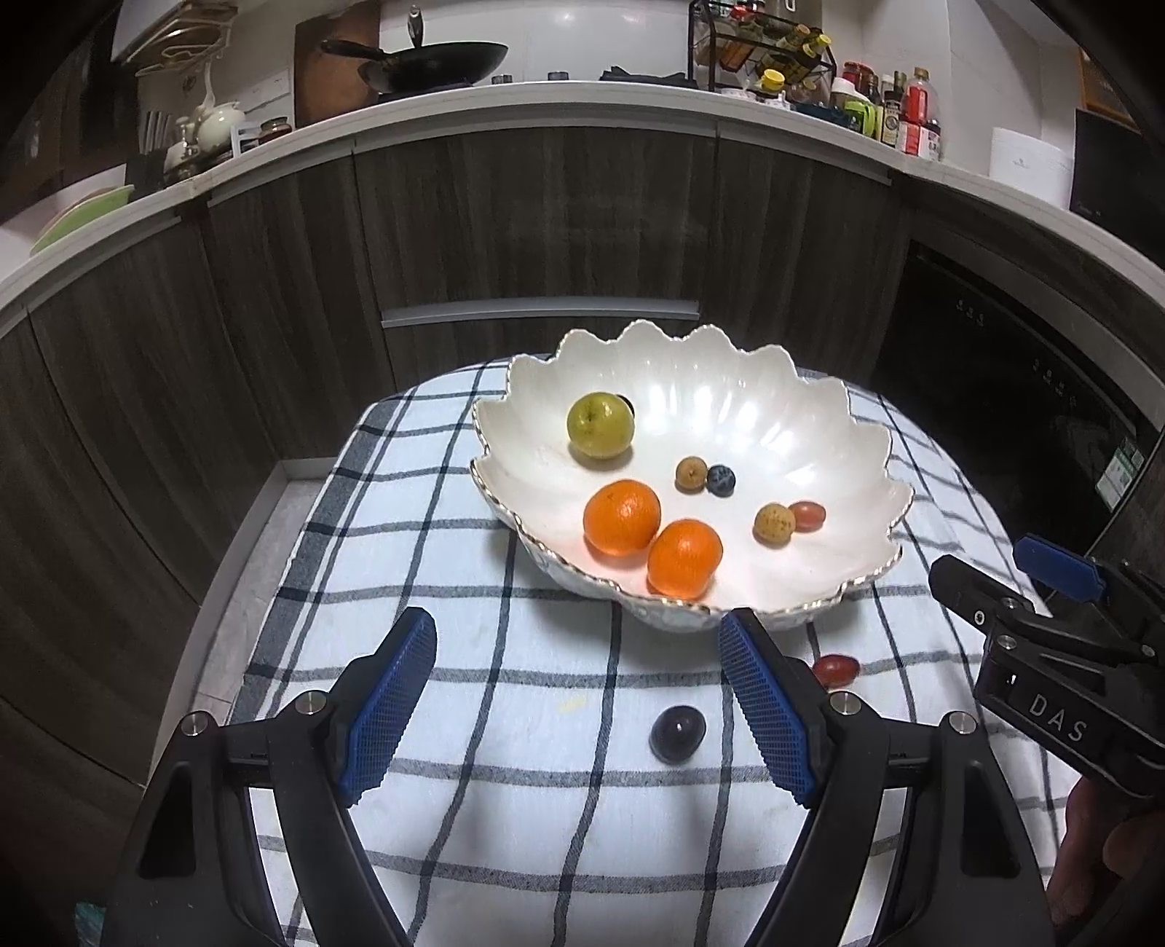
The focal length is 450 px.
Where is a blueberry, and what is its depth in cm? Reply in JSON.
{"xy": [720, 480], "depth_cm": 29.6}
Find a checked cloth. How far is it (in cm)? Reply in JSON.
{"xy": [466, 786], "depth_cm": 17.2}
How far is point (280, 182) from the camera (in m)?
0.50
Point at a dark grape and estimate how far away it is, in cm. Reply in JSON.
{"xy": [676, 734], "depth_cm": 17.6}
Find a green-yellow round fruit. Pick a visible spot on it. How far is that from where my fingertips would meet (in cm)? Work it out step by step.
Where the fingertips would meet: pixel (576, 612), depth ≈ 13.1 cm
Green-yellow round fruit: pixel (600, 425), depth ≈ 29.9 cm
Forward = object depth - fingertip depth = 29.9 - 13.1 = 16.8 cm
Right of the fingertips ≈ 1.6 cm
Down from the fingertips ≈ -8.3 cm
Distance = √(forward² + right² + down²) = √(16.8² + 1.6² + (-8.3)²) = 18.8 cm
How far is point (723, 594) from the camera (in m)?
0.24
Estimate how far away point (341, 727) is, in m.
0.07
